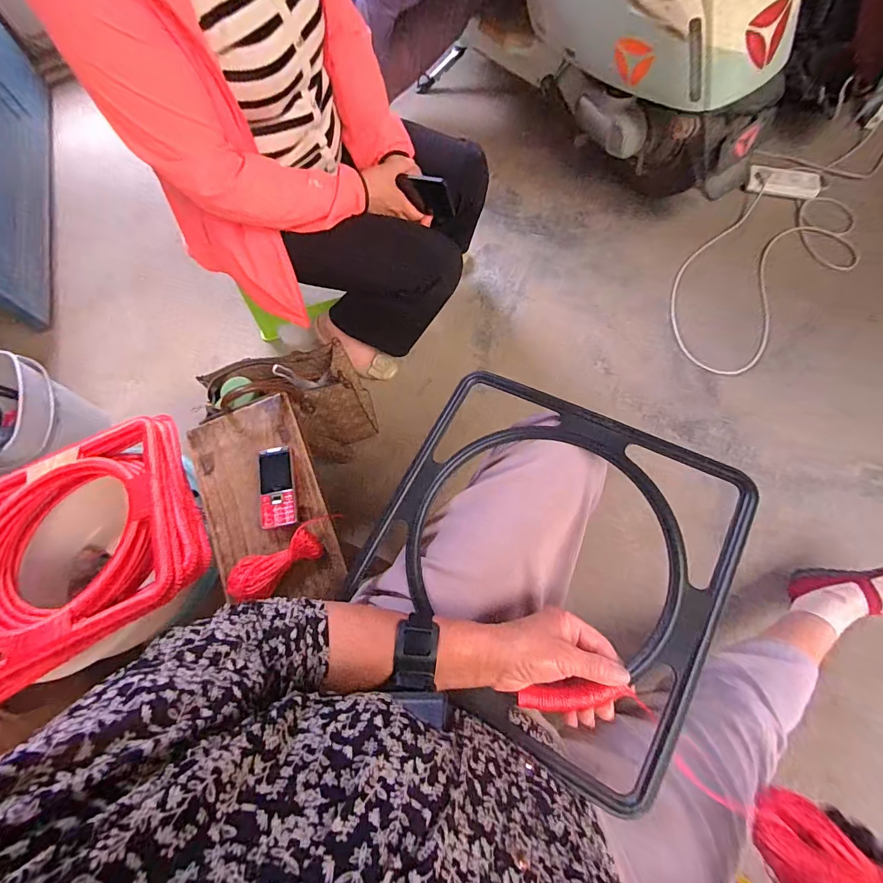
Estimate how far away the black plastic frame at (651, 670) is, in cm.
41.9
